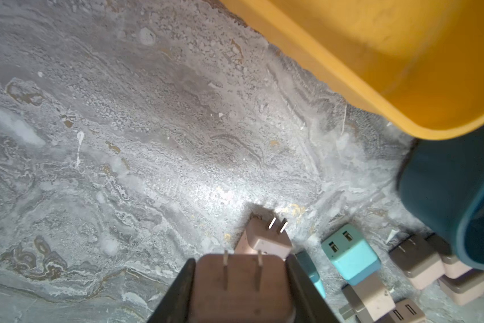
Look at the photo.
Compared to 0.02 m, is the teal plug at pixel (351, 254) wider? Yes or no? Yes
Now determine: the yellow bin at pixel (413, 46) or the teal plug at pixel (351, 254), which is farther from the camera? The teal plug
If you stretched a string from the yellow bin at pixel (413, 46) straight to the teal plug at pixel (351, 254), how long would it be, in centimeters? 17.9 cm
